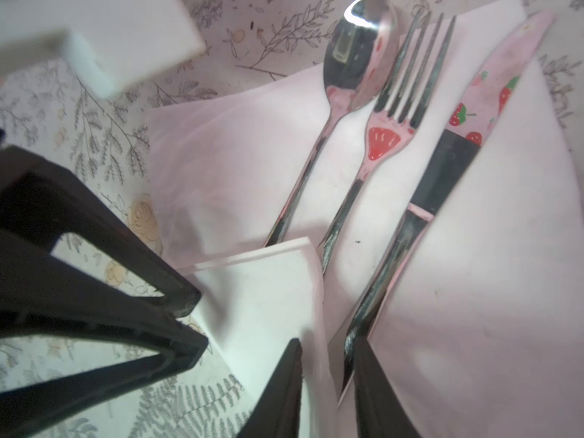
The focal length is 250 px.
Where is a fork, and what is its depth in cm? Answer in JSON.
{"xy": [388, 131], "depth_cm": 11.5}
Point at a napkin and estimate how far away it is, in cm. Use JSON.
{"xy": [491, 345], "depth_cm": 9.3}
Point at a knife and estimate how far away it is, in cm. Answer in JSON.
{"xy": [486, 96], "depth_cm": 10.4}
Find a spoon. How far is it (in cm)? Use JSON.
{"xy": [362, 47], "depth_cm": 10.6}
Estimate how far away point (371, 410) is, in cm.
6.2
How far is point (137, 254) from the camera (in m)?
0.106
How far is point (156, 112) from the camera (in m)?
0.165
